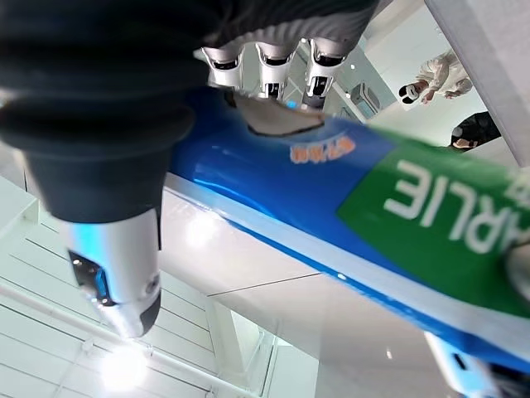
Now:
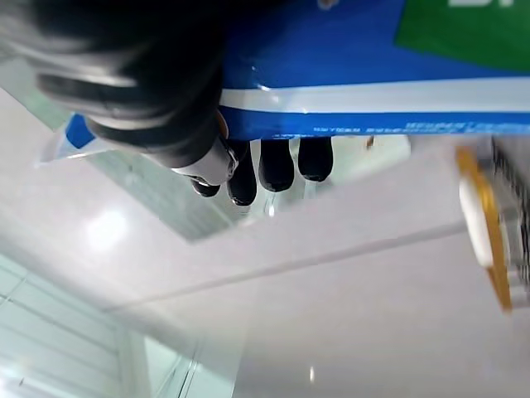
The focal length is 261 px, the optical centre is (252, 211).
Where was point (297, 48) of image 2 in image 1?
moved
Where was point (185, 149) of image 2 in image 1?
on the gripper
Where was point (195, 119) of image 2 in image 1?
on the gripper
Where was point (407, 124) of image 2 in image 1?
moved
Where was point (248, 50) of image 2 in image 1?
moved
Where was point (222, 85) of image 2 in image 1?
moved
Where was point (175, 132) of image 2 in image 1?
on the gripper
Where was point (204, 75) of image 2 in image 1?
on the gripper
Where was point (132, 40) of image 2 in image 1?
on the gripper
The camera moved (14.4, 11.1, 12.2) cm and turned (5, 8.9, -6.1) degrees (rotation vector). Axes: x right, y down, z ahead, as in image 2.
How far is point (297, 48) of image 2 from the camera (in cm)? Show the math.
Match in image 1: it moved, so can't triangulate
Estimated depth ≈ 7.1 cm
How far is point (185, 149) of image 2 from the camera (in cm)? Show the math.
Match in image 1: it moves with the camera, so can't triangulate
Estimated depth ≈ 7.7 cm
